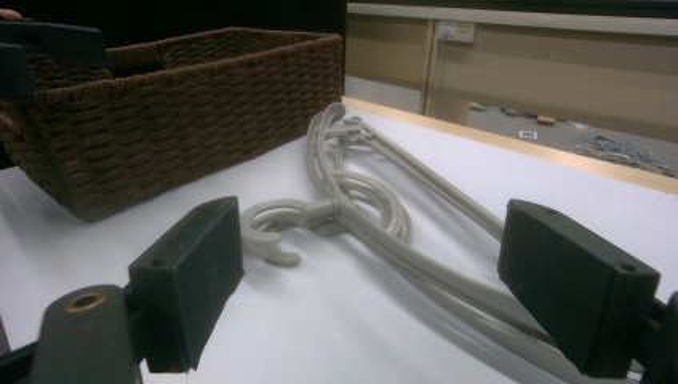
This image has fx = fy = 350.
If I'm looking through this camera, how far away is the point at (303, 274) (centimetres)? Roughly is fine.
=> Somewhere near 27 centimetres.
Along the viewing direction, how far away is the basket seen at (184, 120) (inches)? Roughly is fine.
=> About 14 inches from the camera.
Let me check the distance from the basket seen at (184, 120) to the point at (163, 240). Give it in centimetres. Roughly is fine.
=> Looks like 33 centimetres.
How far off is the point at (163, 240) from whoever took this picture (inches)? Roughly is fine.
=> 3 inches from the camera.
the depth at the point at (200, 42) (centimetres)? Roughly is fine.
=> 60 centimetres.
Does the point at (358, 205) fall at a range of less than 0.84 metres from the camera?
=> yes
